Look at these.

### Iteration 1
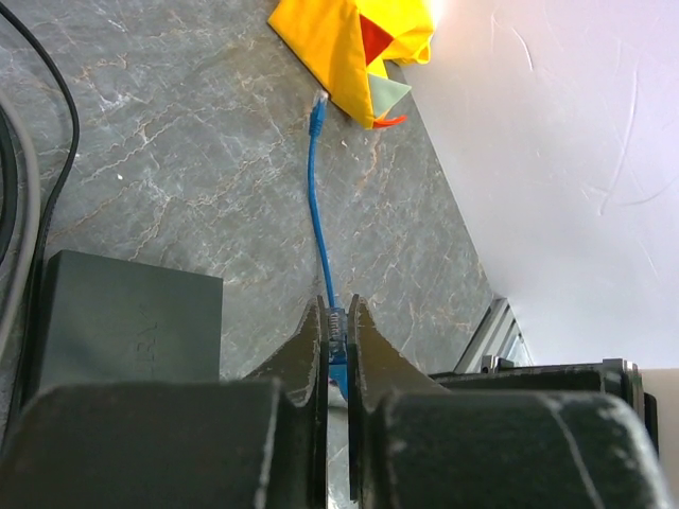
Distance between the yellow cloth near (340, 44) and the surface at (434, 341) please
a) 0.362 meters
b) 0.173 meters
a

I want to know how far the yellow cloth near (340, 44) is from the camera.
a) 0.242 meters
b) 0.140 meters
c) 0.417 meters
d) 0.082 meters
c


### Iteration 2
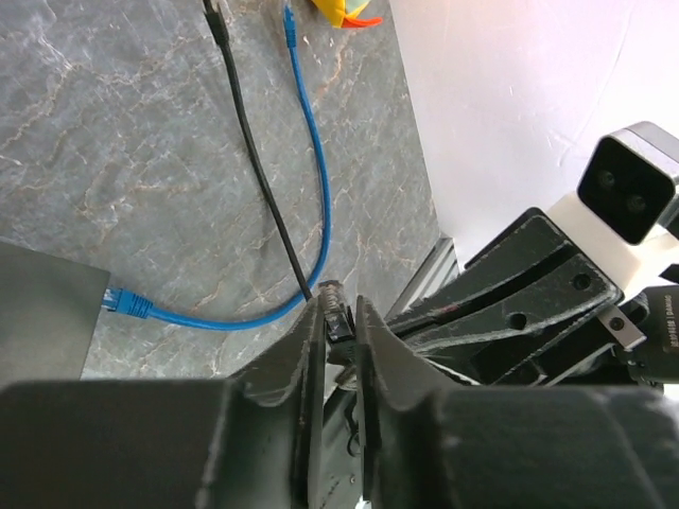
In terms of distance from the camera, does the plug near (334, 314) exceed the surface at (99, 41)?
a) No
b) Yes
a


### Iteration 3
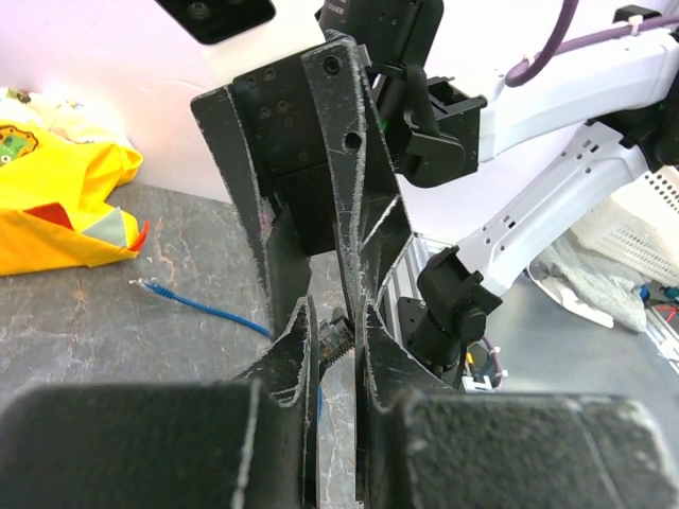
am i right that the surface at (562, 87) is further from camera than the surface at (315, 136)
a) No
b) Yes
b

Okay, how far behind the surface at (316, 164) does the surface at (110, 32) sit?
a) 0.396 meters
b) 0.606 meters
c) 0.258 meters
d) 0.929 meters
a

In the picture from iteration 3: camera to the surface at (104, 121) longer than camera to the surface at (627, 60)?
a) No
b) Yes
b


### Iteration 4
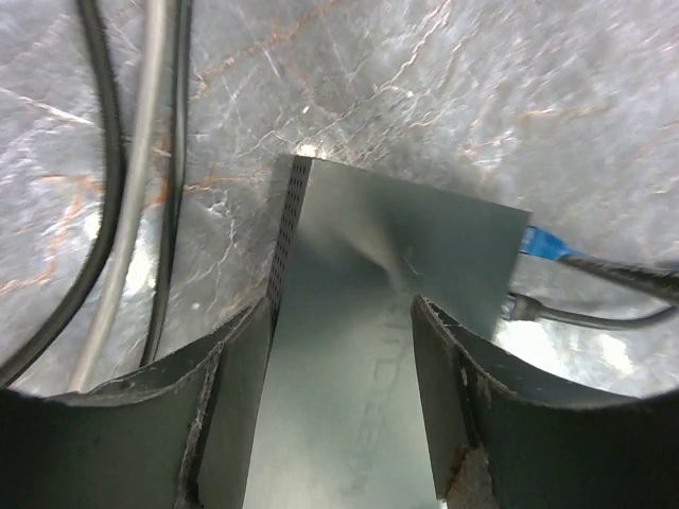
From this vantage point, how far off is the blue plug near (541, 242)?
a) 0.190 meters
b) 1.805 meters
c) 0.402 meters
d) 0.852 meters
a

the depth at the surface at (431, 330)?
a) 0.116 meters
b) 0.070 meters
a

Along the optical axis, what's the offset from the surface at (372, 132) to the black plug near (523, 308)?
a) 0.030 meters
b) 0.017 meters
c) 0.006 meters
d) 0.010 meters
a

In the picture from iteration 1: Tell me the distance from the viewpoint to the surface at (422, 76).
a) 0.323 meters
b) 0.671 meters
b

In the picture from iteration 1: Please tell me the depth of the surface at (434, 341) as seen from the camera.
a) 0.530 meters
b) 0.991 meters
a

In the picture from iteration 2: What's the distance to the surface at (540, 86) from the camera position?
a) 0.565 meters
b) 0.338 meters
a

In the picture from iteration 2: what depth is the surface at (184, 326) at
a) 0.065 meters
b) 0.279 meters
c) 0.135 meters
b

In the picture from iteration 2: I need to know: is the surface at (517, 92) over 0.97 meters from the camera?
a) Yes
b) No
b

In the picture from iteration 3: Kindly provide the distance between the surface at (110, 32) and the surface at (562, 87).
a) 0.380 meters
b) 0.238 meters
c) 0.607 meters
c

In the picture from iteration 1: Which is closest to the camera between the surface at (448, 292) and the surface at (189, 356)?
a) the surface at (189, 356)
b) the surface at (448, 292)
a

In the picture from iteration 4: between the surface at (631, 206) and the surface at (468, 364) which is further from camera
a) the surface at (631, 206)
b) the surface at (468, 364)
a

